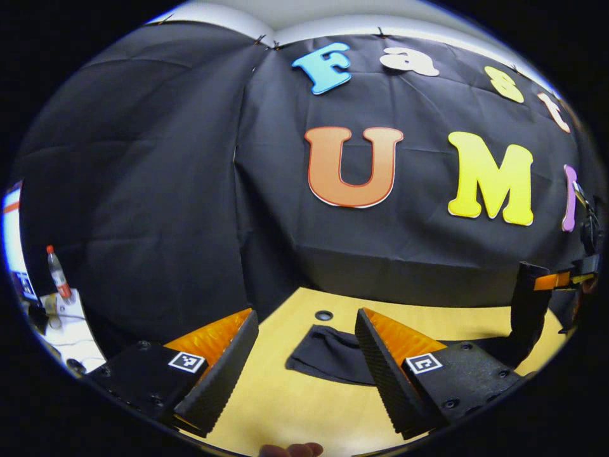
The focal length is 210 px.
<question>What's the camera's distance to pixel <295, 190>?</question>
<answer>63.5 centimetres</answer>
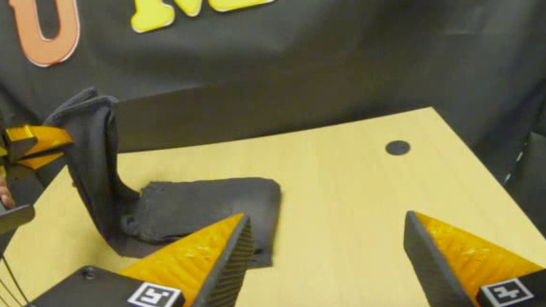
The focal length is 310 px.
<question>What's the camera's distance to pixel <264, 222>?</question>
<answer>46.4 centimetres</answer>
